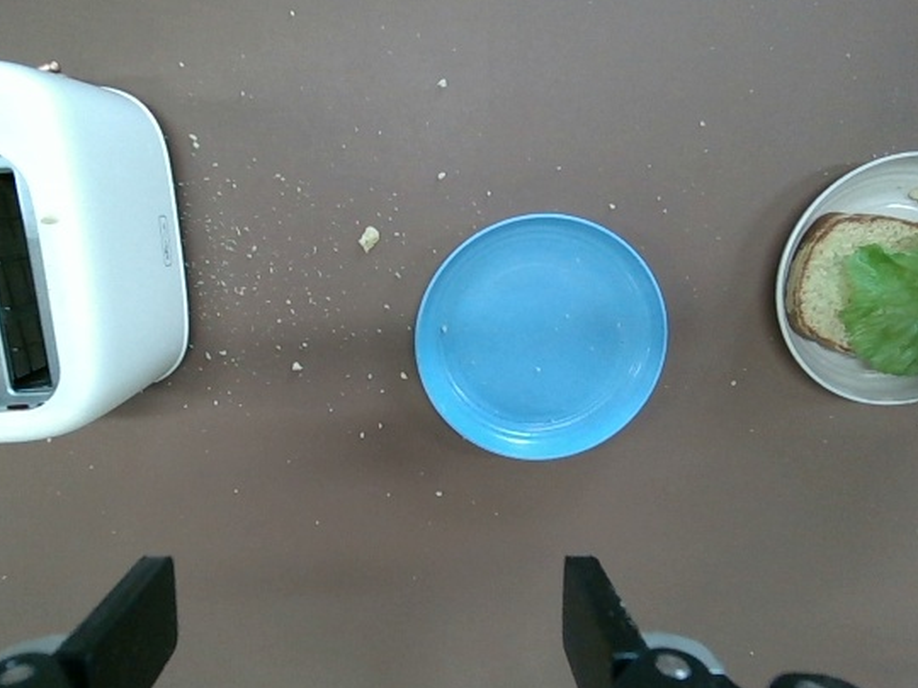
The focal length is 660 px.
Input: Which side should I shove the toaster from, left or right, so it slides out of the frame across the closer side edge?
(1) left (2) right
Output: 2
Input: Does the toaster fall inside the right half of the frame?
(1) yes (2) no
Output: 2
